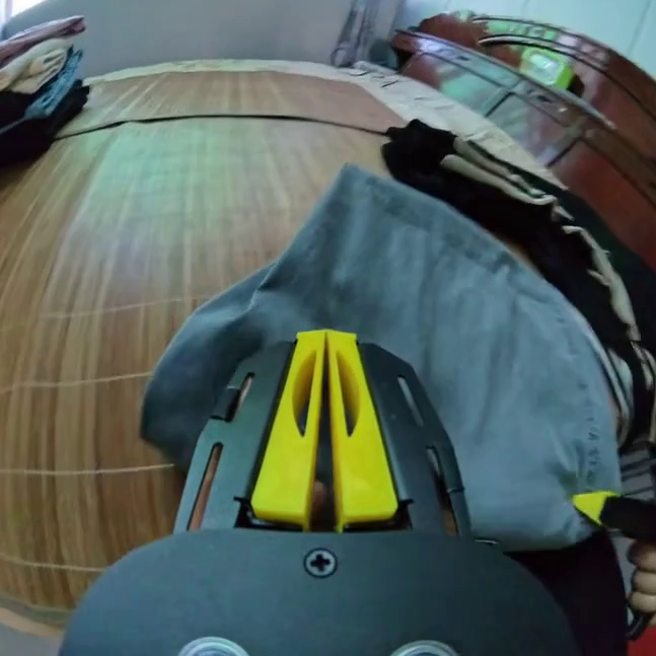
For this image, determine the depth of the spot at pixel x=170, y=258. Give it in cm. No need to be exact. Tell me briefly.
Answer:
Maybe 26 centimeters.
What's the depth of the spot at pixel x=203, y=482 in this frame in cm? No need to be exact. Tell me briefly.
Answer:
6 centimeters.
Which of the spot at pixel x=511, y=209 or the spot at pixel x=136, y=334 is the shorter distance from the camera? Tell me briefly.
Answer:
The spot at pixel x=136, y=334, I think.
Calculate the distance from the spot at pixel x=511, y=209 to the spot at pixel x=128, y=338. Give it in cm. No need to be exact. Answer in a sentence.
Answer:
That's roughly 59 centimeters.
